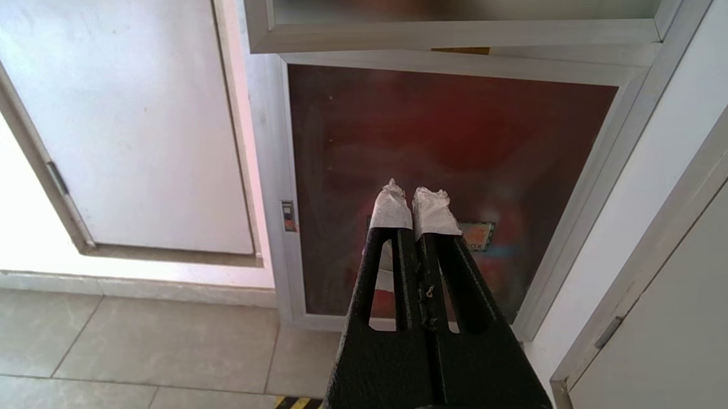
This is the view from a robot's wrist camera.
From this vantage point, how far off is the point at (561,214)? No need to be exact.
It's about 85 cm away.
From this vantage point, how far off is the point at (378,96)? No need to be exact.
It's about 72 cm away.
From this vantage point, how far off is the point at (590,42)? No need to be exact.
It's about 61 cm away.
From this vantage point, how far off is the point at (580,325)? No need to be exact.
It's about 88 cm away.
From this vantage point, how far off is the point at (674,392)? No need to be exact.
It's about 63 cm away.
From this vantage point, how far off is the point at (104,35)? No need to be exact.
It's about 90 cm away.
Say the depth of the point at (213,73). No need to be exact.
The depth is 94 cm.
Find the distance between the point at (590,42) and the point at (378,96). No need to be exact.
My estimate is 33 cm.
